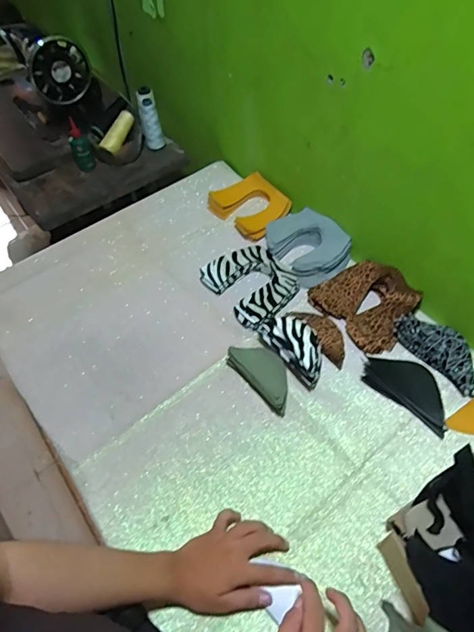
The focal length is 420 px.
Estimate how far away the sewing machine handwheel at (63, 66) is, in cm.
95.5
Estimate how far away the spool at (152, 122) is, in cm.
102.2
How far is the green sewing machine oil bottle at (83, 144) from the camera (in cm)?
97.5
